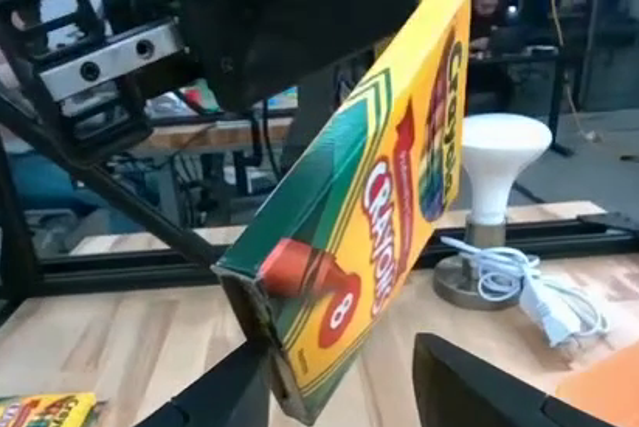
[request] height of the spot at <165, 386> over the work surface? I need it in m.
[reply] 0.000 m.
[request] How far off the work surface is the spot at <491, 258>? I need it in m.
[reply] 0.051 m.
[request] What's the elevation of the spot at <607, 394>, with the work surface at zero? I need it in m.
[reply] 0.045 m.
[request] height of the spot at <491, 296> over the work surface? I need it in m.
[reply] 0.016 m.
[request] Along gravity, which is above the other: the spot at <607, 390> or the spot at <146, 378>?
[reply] The spot at <607, 390>.
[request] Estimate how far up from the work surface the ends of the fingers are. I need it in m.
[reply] 0.202 m.
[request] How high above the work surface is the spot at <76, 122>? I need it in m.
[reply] 0.242 m.
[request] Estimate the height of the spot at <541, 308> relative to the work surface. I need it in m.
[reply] 0.029 m.
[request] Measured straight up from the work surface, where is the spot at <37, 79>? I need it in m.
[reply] 0.258 m.
